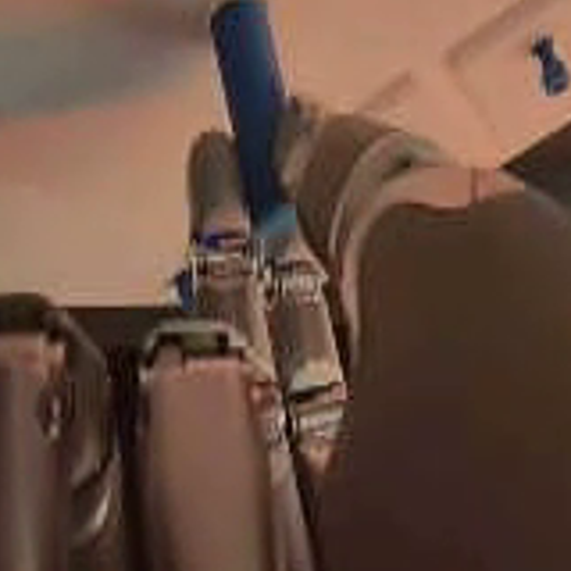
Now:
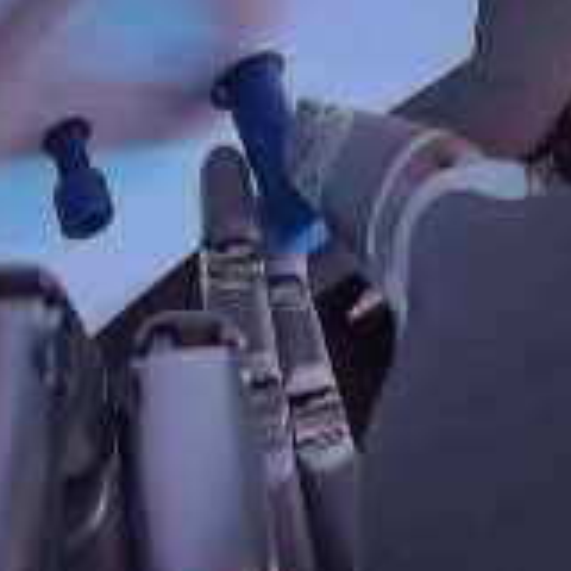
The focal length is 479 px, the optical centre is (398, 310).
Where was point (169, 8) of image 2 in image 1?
out of view
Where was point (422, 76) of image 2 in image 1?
out of view
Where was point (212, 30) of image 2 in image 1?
out of view
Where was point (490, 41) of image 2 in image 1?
out of view
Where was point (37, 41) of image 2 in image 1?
out of view
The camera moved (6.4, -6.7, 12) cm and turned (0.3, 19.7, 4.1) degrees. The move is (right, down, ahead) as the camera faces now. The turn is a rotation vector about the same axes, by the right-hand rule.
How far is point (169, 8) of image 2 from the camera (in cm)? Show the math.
Same point in image 1: out of view, so can't triangulate
Depth by eye ≈ 8.7 cm
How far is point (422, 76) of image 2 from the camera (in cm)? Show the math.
Same point in image 1: out of view, so can't triangulate
Depth by eye ≈ 21.2 cm
